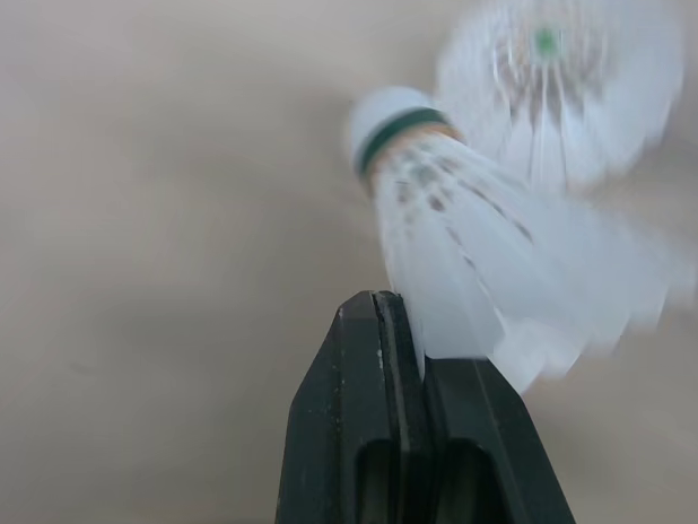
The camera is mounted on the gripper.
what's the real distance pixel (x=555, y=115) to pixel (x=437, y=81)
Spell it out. Four centimetres
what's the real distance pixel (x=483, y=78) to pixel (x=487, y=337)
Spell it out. Eleven centimetres
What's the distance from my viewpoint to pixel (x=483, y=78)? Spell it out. Fourteen centimetres
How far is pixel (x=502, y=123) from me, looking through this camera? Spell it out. Fourteen centimetres
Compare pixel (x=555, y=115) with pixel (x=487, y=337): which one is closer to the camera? Pixel (x=487, y=337)
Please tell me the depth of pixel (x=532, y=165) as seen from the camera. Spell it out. Fourteen centimetres
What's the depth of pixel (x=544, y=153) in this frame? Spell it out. Fourteen centimetres
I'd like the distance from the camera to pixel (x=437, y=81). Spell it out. Sixteen centimetres
